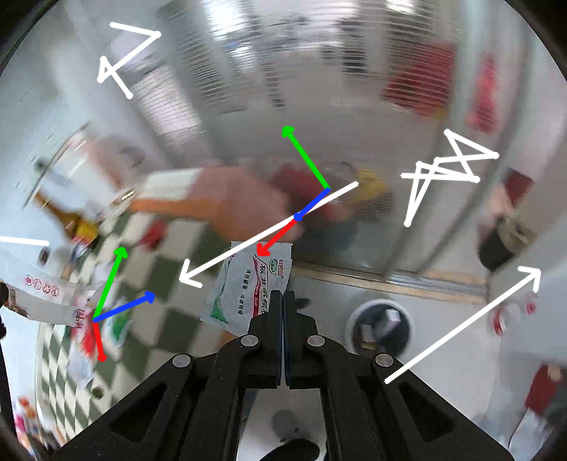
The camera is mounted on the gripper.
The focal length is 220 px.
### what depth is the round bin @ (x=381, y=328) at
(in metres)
0.722 metres

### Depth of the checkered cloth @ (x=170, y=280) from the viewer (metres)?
0.304 metres

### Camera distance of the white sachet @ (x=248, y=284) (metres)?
0.150 metres

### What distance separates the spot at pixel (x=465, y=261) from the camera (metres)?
0.870 metres

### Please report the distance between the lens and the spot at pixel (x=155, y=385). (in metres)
0.050 metres

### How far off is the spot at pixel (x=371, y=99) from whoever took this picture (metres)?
0.294 metres

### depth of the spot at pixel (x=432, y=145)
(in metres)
0.316 metres

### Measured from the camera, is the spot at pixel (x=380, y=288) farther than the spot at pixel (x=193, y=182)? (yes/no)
Yes

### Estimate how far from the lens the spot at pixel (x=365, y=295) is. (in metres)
0.955 metres

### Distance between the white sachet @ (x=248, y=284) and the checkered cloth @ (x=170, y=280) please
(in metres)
0.218 metres

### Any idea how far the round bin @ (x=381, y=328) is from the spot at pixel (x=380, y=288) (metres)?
0.268 metres

